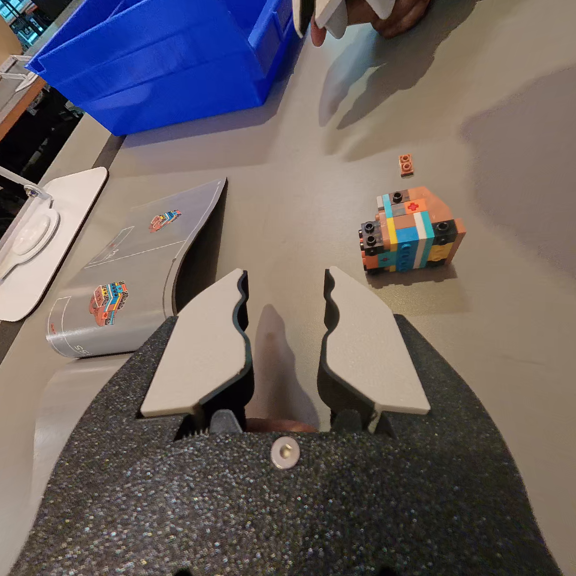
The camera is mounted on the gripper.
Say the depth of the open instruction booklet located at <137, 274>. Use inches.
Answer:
6.8 in.
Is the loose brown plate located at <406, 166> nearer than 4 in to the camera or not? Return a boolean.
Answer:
False
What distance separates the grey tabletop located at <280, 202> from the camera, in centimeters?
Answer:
20.4 cm.
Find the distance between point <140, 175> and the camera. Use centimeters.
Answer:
30.5 cm.
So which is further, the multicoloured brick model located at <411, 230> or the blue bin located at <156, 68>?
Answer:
The blue bin.
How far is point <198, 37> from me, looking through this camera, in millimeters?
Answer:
217 mm.
